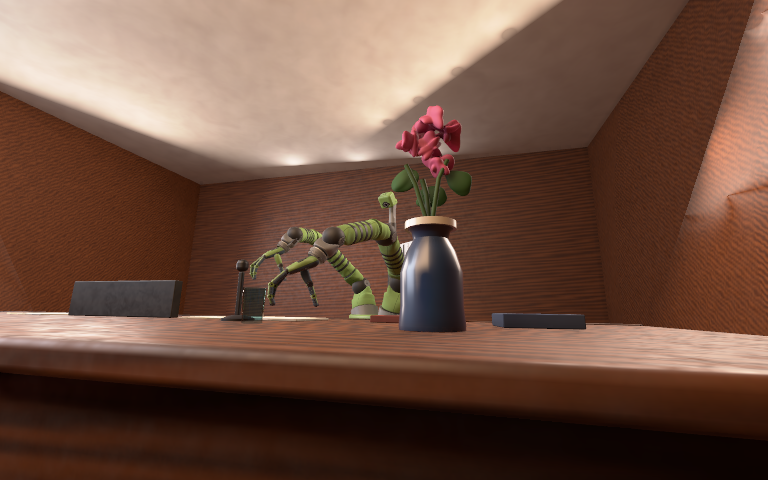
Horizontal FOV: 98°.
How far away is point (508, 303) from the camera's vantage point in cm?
427.2

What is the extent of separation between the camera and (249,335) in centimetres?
54.8

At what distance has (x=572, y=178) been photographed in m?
4.387

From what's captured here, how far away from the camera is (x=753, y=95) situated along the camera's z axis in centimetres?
185.1

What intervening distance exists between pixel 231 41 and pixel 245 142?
1.806m

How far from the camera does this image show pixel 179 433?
43.0cm

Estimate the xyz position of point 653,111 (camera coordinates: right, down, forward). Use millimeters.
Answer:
(2301, -1097, 2839)

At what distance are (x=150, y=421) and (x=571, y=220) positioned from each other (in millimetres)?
4736

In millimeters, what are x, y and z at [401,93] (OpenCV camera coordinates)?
(178, -1493, 3388)

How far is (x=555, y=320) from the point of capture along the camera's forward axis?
3.020 feet

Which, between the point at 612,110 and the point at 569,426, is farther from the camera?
the point at 612,110

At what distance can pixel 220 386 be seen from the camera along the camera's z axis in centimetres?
36.5

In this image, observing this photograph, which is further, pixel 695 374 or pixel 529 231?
pixel 529 231

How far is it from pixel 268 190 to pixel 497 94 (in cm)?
384.5

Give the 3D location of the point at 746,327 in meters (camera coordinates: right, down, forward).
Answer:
(2.140, 0.517, 1.963)

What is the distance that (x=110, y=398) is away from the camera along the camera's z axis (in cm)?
46.9

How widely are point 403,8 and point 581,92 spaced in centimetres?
205.6

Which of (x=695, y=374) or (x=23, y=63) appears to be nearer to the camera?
(x=695, y=374)

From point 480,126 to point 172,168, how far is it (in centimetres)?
471.6

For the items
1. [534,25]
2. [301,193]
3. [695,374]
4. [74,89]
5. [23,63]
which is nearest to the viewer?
[695,374]

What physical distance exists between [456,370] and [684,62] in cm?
330.4

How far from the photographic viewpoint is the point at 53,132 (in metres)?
3.870

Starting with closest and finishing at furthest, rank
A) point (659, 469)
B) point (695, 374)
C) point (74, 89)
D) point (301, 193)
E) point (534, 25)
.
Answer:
point (695, 374)
point (659, 469)
point (534, 25)
point (74, 89)
point (301, 193)
